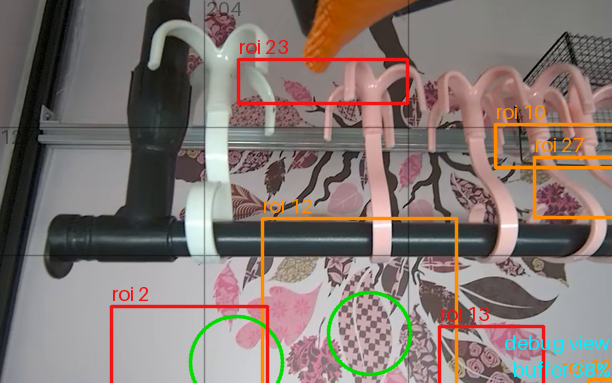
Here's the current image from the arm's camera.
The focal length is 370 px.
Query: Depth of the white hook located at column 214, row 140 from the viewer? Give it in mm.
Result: About 227 millimetres
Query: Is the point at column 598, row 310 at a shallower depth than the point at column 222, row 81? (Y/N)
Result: N
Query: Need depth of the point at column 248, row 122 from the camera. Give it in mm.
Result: About 721 millimetres
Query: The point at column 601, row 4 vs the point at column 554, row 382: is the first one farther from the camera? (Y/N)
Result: Y
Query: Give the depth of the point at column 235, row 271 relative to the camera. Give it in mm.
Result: About 622 millimetres
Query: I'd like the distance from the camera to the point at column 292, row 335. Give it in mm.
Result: About 583 millimetres
